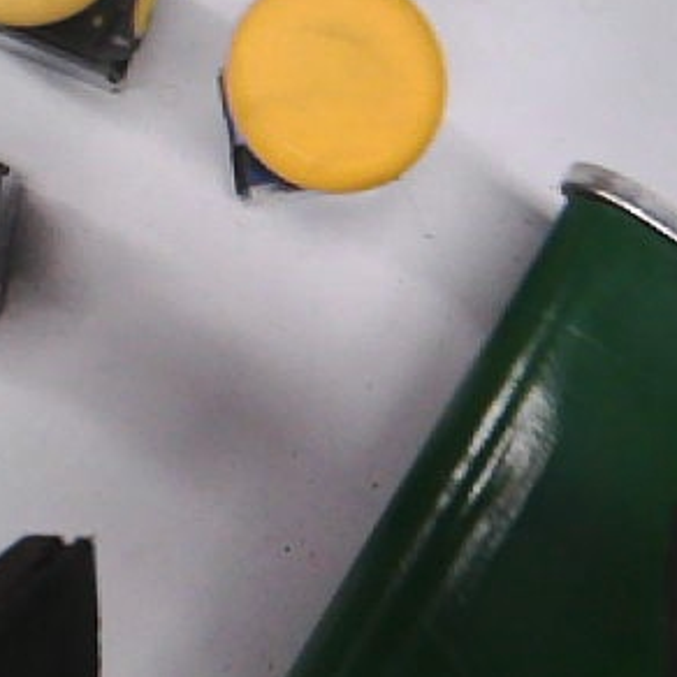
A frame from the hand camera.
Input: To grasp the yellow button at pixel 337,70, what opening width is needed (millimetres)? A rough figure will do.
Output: 38mm.
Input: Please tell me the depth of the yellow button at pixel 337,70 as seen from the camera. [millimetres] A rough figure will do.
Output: 195mm.
